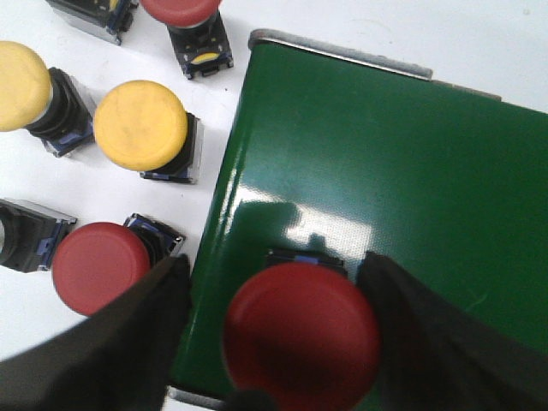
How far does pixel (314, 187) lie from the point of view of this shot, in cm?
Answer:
~17.8 cm
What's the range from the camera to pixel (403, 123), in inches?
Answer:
~7.1 in
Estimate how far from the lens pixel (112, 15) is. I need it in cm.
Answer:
~22.3 cm
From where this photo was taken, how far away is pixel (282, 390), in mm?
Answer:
~98 mm
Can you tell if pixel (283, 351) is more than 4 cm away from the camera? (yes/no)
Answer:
yes
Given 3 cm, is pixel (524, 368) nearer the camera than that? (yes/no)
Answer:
no
